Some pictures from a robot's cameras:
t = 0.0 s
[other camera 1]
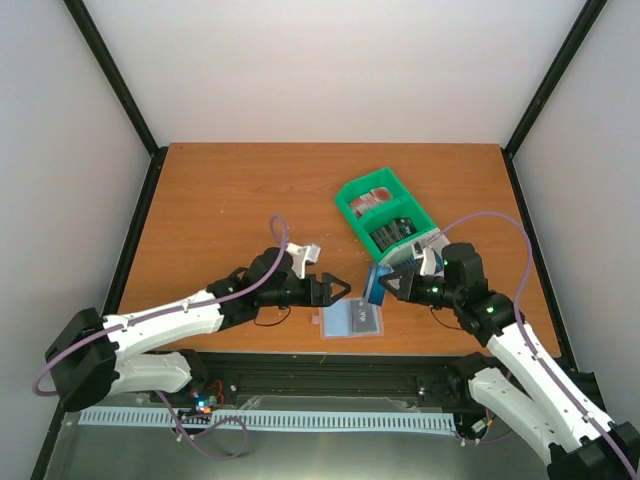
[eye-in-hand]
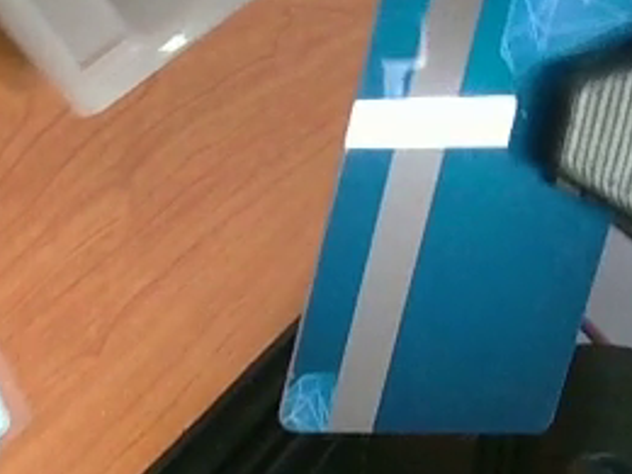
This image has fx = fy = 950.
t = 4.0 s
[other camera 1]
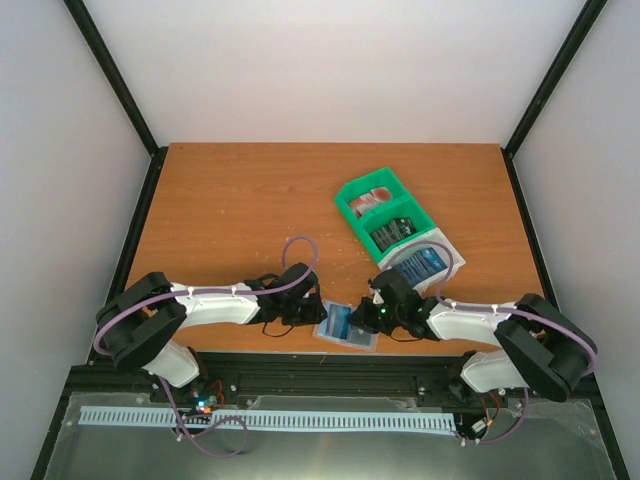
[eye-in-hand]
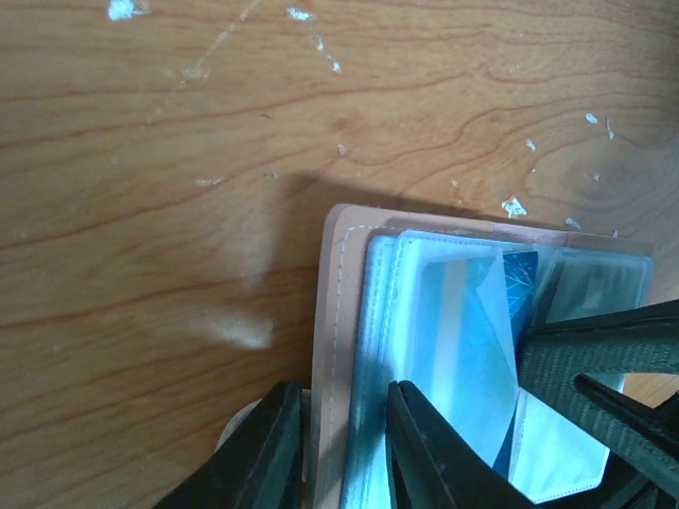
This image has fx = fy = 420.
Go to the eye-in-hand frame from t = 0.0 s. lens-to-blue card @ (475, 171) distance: 15.3 centimetres
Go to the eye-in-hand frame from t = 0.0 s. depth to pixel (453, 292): 15.8 centimetres
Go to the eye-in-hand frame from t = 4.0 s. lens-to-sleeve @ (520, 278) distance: 12.2 centimetres
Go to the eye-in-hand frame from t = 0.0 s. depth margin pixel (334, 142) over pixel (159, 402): 14.5 centimetres
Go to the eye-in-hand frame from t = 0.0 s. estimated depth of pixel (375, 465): 42.1 centimetres
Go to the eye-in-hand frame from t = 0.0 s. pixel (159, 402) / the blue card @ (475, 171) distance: 21.4 centimetres
